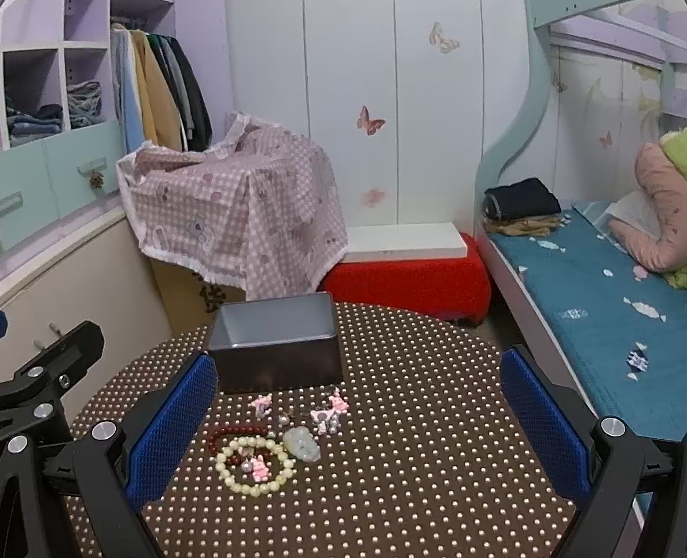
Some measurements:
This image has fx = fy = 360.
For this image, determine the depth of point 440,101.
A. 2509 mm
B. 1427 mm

B.

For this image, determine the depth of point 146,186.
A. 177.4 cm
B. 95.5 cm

B.

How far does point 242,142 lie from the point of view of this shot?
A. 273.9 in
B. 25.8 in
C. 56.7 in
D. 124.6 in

C.

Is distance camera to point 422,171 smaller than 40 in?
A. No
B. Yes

A.

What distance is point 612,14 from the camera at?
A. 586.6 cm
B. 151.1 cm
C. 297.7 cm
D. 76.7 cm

D.

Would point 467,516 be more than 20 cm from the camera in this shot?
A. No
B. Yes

B.

